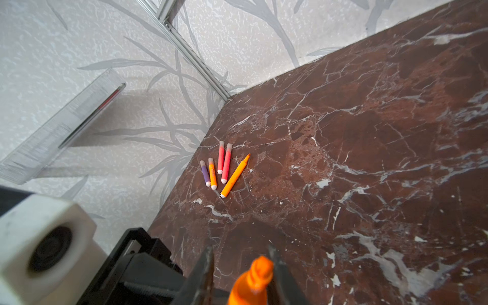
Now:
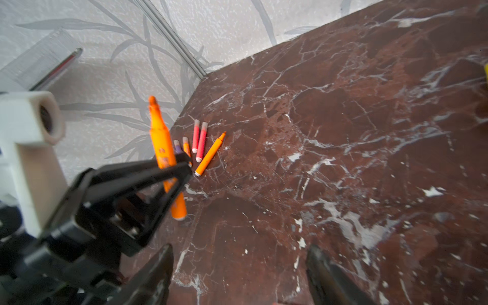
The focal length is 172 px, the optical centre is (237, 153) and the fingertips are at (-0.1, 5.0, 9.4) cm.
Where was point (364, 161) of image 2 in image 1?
[404, 192]
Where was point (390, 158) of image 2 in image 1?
[436, 190]
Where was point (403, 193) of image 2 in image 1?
[457, 232]
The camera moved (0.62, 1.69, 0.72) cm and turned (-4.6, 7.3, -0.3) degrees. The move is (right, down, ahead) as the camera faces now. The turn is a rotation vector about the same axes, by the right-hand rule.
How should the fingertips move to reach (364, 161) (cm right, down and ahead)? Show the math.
Same point in image 1: (404, 192)
Lens distortion: small, but non-square pixels can throw off triangulation
Depth by eye: about 22.4 cm
Right of the camera = (x - centre x) * depth / focal length = (364 - 237) * 22.4 / 172 = 16.5 cm
Down from the camera = (y - centre y) * depth / focal length = (161 - 153) * 22.4 / 172 = 1.0 cm
Offset = (right, down, depth) - fingertips = (16.5, 1.0, 22.4) - (-0.1, 5.0, 9.4) = (16.6, -4.0, 13.0) cm
Would the fingertips close on that exact spot? no
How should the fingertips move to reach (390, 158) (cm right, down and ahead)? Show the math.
Same point in image 1: (436, 190)
Lens distortion: small, but non-square pixels can throw off triangulation
Depth by eye: about 20.9 cm
Right of the camera = (x - centre x) * depth / focal length = (390 - 237) * 20.9 / 172 = 18.6 cm
Down from the camera = (y - centre y) * depth / focal length = (158 - 153) * 20.9 / 172 = 0.6 cm
Offset = (right, down, depth) - fingertips = (18.6, 0.6, 20.9) - (-0.1, 5.0, 9.4) = (18.7, -4.4, 11.5) cm
Would the fingertips close on that exact spot? no
